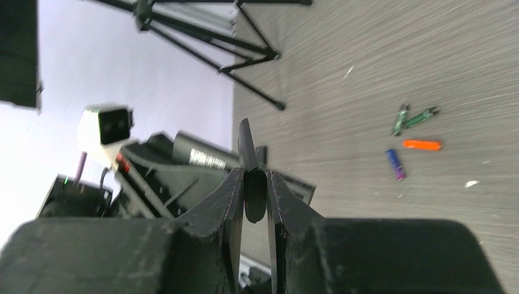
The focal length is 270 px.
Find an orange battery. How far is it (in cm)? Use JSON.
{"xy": [413, 144], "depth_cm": 33.5}
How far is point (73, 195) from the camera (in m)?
0.295
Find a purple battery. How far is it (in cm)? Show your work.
Location: (392, 153)
Edge pixels: (389, 149), (402, 179)
Span in pixels = sqrt((402 - 389)**2 + (179 - 149)**2) = 33 px
Actual span ~ 4.3 cm
Depth = focal length * actual span / span in pixels = 270 * 4.3 / 33 = 35.2 cm
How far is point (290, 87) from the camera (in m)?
0.571
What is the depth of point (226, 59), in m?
0.858
